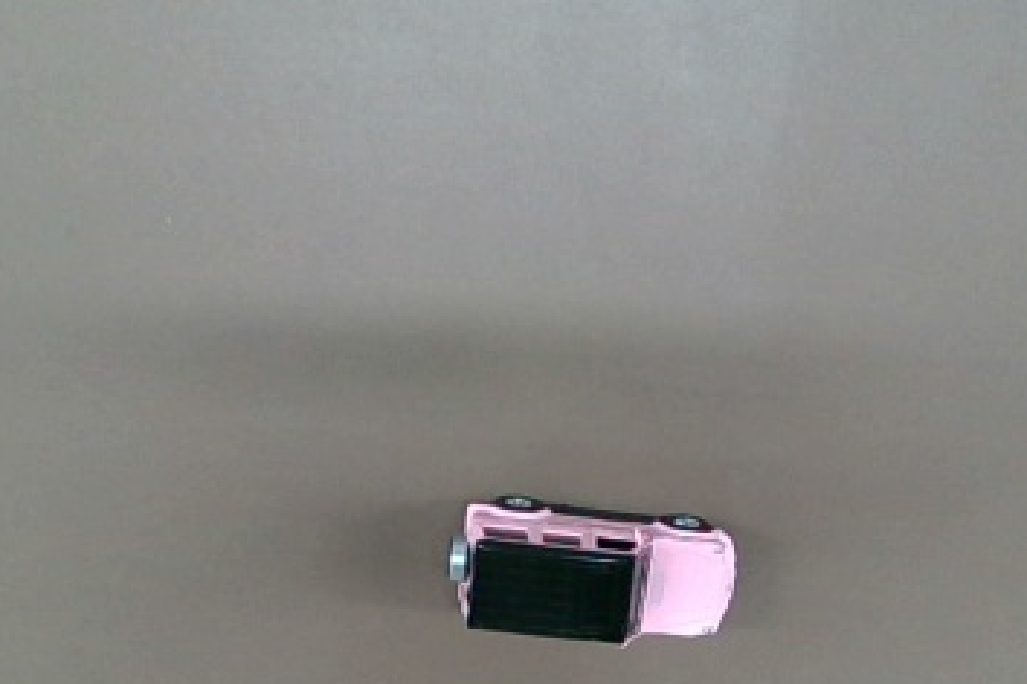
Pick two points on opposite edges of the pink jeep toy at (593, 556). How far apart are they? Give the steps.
Actual span ≈ 5.9 cm
Edges: (584, 640), (598, 510)
Span in pixels = √((598 − 584)² + (640 − 510)²) = 131 px
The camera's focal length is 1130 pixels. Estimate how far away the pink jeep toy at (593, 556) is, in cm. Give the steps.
Depth = focal length × actual span / span in pixels = 1130 × 5.9 / 131 = 50.9 cm
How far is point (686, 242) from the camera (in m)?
0.50
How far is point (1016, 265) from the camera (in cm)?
50.2
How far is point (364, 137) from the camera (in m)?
0.50
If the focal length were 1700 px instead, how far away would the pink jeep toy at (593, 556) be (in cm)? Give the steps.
Depth = focal length × actual span / span in pixels = 1700 × 5.9 / 131 = 76.6 cm
